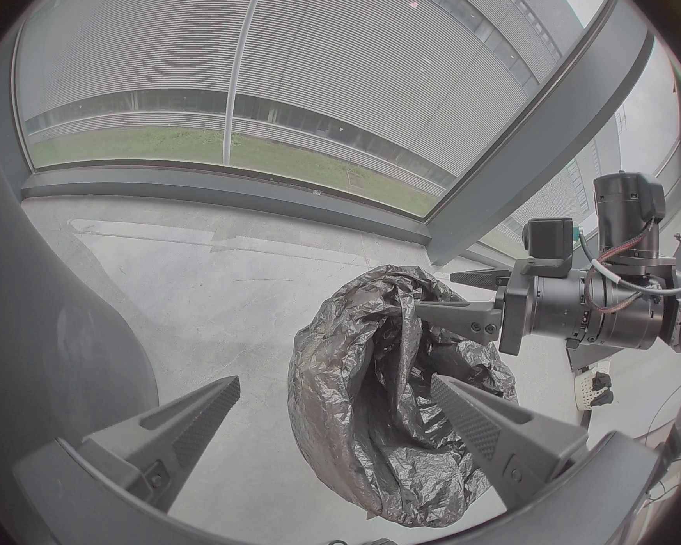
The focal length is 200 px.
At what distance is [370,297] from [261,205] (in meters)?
0.413

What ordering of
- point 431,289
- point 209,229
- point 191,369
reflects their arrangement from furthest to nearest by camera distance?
point 209,229 > point 191,369 > point 431,289

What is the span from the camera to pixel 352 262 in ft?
1.661

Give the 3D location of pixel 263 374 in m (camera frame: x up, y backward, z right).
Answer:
(-0.168, -0.298, -0.127)

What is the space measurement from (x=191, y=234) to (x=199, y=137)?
234 millimetres

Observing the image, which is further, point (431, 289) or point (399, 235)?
point (399, 235)

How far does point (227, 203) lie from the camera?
0.429m

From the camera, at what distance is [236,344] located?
0.998 ft

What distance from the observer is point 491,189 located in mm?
464

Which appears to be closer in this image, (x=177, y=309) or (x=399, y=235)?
(x=177, y=309)

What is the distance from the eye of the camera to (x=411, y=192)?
0.595 metres

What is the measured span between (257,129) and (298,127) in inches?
3.75

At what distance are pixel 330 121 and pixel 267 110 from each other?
0.469 ft

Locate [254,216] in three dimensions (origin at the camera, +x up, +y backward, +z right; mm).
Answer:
(136, -454, -206)

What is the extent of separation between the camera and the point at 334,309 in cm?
15.0

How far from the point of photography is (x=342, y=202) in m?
0.542

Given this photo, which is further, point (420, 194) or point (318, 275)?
point (420, 194)

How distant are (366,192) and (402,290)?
48.6 centimetres

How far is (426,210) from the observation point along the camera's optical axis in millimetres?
662

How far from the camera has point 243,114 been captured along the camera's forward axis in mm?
344

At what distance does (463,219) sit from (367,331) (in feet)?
1.902

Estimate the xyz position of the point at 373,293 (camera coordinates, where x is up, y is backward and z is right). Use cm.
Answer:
(-1.6, -15.4, 2.5)

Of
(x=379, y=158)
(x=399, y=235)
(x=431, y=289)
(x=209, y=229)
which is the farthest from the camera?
(x=399, y=235)
